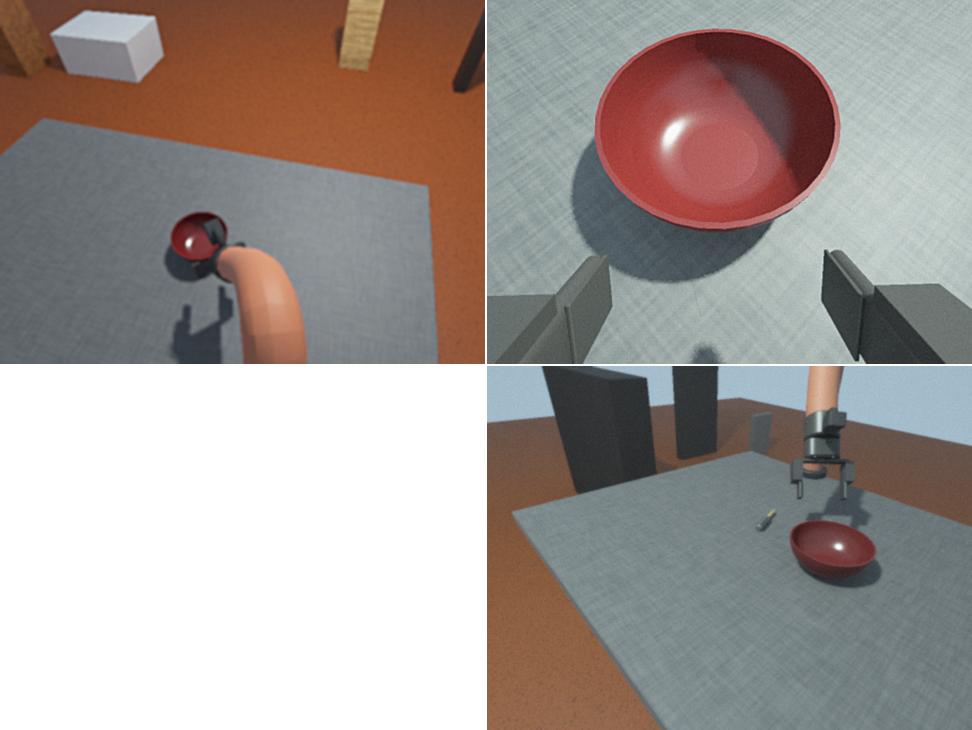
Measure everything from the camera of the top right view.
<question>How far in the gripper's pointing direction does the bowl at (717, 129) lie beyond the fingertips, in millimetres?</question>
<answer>134 mm in the pointing direction.</answer>
